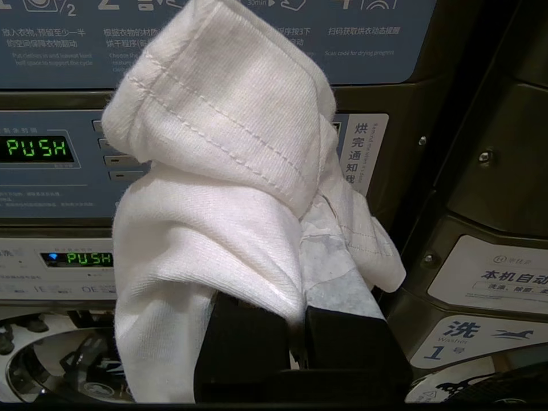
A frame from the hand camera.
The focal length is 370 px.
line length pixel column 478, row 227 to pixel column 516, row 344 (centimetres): 23
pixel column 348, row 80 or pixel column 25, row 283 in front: pixel column 348, row 80
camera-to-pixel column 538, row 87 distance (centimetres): 27
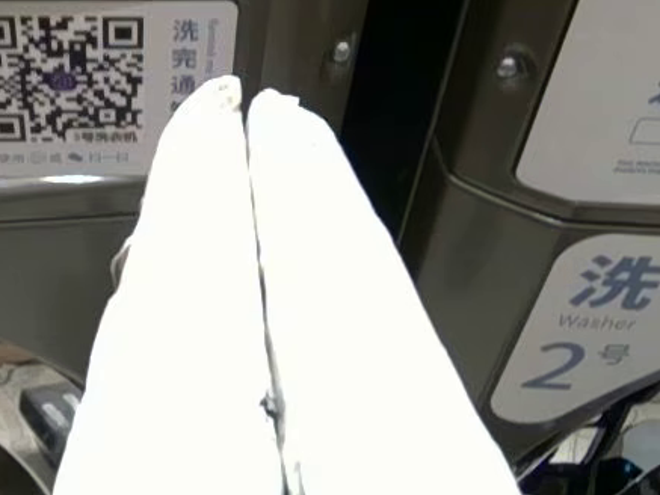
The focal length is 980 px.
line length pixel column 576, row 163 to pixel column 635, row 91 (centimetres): 4
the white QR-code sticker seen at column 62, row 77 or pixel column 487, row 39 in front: white QR-code sticker seen at column 62, row 77
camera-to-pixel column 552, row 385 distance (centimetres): 54
